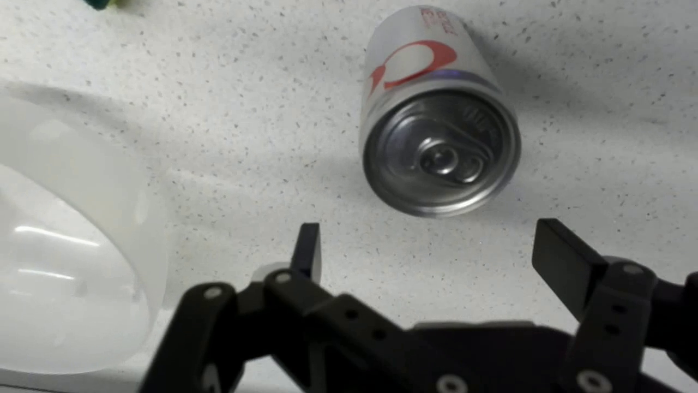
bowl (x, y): (118, 168)
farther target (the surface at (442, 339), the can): the can
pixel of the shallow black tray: can't see any shallow black tray
